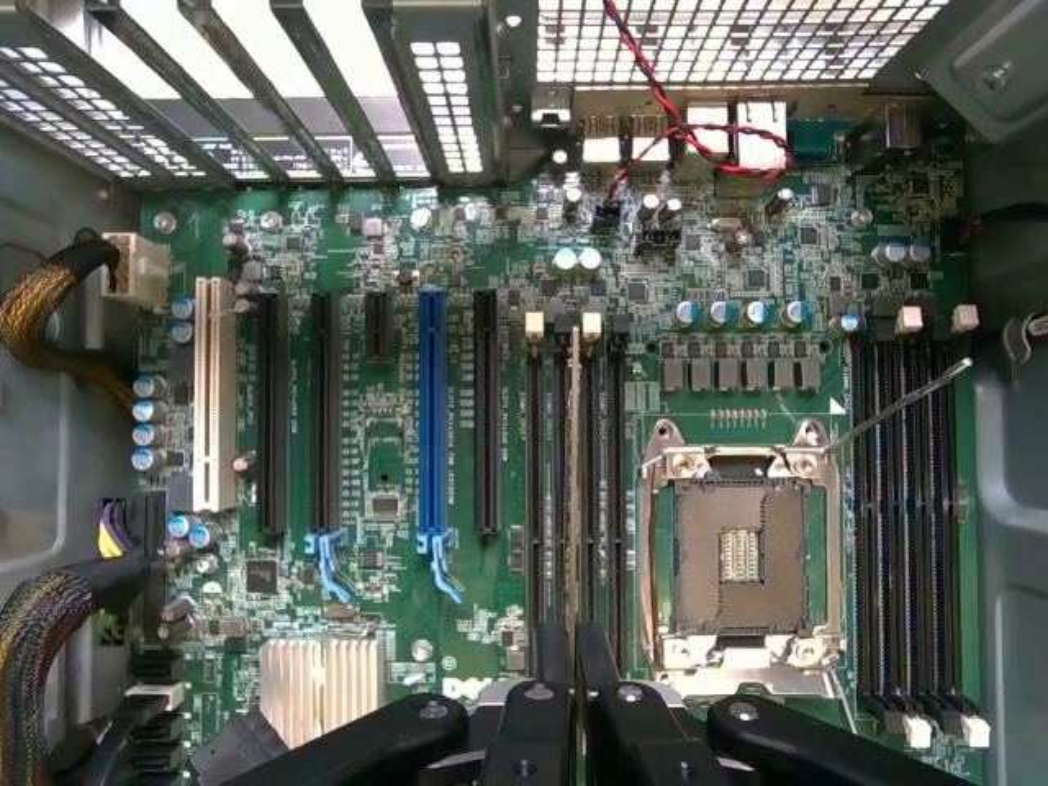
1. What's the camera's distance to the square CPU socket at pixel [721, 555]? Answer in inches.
9.6 in
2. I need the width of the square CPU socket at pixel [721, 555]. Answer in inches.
1.9 in
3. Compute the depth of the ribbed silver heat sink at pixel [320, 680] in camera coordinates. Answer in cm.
23.9 cm
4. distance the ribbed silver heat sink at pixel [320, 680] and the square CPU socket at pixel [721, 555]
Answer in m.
0.158 m
